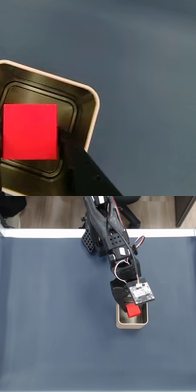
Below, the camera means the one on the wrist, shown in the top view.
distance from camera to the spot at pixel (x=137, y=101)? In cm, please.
23.1

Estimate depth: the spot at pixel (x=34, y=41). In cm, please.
21.0

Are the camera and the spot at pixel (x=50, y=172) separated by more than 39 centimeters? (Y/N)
N

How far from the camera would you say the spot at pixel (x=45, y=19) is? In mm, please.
217

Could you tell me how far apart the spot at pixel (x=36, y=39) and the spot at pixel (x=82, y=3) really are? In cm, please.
6.0

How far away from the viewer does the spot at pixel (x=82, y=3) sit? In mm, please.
229

